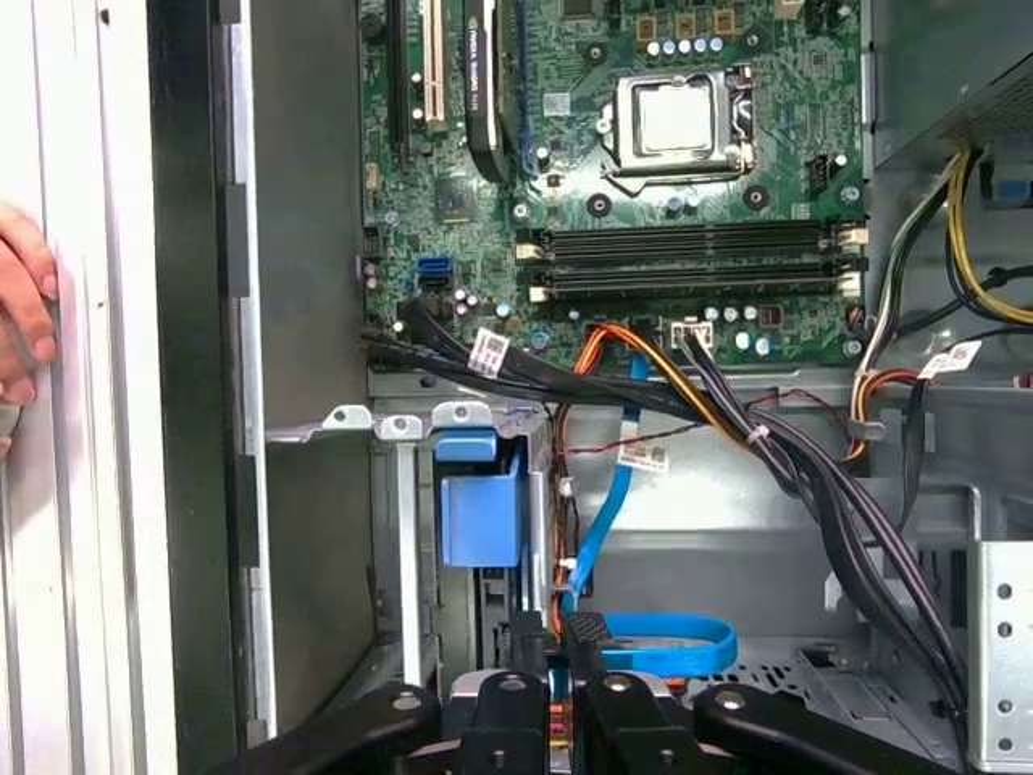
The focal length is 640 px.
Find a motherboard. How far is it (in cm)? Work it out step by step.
Pixel: (643, 165)
Edge pixels: (363, 184), (862, 184)
Size in pixels = 862 - 363 = 499 px
Actual size ≈ 24.4 cm
Depth = focal length · actual size / size in pixels = 640 · 24.4 / 499 = 31.3 cm
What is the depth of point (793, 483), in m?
0.253
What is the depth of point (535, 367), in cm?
25.4
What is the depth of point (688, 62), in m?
0.309
